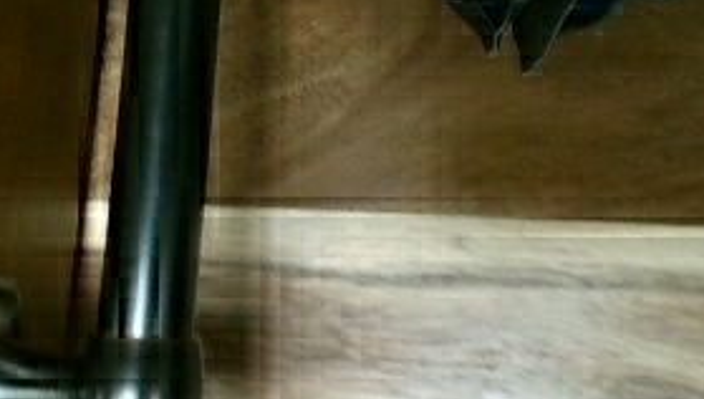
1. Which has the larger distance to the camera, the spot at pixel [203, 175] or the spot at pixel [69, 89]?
The spot at pixel [69, 89]
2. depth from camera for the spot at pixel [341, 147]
Approx. 9.6 in
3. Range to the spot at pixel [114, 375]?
Approx. 6.8 in
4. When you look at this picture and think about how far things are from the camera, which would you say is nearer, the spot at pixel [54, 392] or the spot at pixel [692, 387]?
The spot at pixel [54, 392]
